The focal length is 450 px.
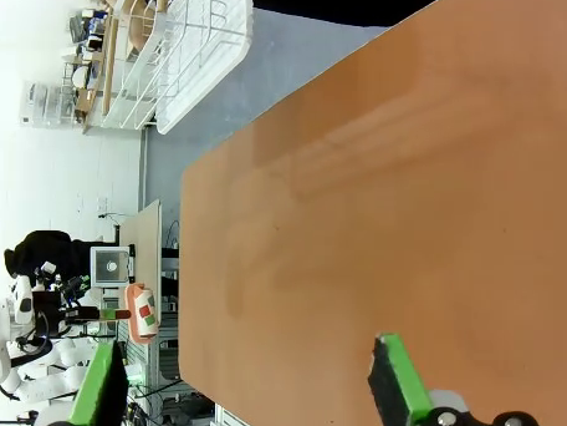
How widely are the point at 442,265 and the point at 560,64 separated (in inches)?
9.21

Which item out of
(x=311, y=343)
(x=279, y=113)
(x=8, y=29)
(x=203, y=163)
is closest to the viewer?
(x=311, y=343)

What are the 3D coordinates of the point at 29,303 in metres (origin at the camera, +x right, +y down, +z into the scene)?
(-0.482, 0.167, 0.749)

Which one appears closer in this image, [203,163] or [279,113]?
[279,113]

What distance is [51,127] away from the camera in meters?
3.303

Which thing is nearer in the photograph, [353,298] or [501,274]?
[501,274]

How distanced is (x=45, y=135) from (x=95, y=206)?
728mm

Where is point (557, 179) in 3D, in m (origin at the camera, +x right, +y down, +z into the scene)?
(0.236, -0.031, 0.338)

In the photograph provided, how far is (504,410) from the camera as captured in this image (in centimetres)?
35.5

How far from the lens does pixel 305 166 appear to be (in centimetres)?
69.5

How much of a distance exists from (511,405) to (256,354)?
20.46 inches

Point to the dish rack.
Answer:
[194,25]

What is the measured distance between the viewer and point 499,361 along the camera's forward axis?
0.371 meters

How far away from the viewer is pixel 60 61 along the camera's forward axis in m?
3.393

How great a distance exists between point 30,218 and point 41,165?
1.450 feet

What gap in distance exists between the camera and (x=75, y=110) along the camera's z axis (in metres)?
3.380

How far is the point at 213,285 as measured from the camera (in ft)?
3.288

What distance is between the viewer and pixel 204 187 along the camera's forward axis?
109.2 centimetres

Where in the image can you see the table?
(454,207)
